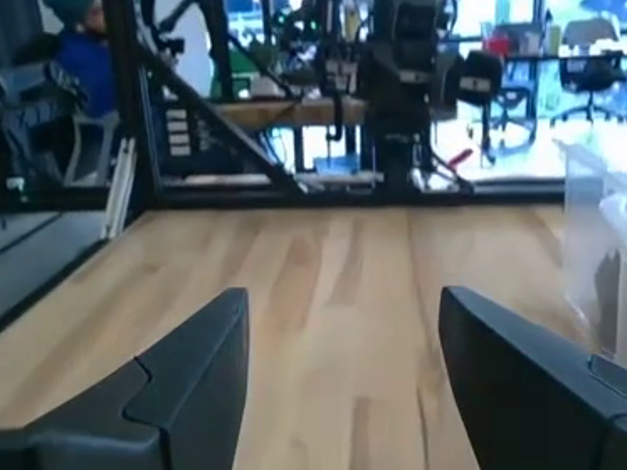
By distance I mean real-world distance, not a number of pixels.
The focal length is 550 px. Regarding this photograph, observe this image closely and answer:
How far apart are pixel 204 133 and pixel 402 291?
430 mm

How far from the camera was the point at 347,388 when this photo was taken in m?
0.39

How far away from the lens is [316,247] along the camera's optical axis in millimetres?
635

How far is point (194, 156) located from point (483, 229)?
431mm

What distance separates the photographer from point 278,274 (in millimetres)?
571

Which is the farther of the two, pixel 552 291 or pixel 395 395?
pixel 552 291

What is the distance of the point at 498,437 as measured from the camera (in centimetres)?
8.3

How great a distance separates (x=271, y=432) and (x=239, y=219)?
0.43 m

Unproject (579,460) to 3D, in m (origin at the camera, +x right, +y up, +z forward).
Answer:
(0.031, -0.026, 0.064)

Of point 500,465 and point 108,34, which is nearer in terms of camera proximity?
point 500,465

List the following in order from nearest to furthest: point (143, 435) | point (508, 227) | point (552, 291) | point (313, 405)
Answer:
point (143, 435)
point (313, 405)
point (552, 291)
point (508, 227)

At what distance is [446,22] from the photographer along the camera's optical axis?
596mm

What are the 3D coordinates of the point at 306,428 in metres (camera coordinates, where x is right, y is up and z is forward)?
(-0.004, -0.124, 0.349)

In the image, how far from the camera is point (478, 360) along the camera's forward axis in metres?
0.09

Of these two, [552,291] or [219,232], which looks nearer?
[552,291]

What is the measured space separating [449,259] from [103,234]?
17.14 inches

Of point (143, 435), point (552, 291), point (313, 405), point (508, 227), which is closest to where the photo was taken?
point (143, 435)

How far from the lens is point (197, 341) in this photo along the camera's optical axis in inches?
3.11

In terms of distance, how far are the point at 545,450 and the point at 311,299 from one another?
1.464 ft

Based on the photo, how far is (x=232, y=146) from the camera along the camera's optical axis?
754mm

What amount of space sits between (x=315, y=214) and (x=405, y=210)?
0.403 feet

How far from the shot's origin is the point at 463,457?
320 millimetres

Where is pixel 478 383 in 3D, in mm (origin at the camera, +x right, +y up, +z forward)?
(27, -24, 89)
